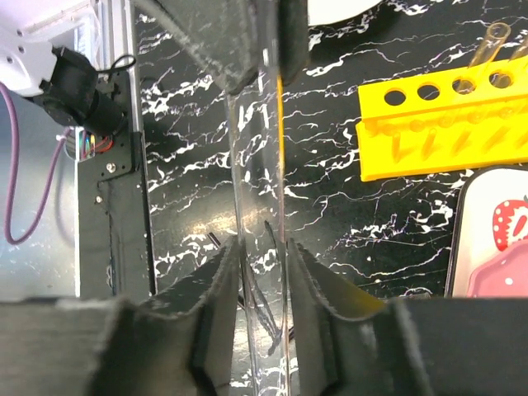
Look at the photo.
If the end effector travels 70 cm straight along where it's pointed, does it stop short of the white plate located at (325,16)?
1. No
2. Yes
1
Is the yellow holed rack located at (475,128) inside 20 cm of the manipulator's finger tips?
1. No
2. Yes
1
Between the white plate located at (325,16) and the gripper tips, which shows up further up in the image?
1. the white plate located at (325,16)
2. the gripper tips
1
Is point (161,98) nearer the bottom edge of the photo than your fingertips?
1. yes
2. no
2
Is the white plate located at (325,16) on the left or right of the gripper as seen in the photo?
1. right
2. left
1
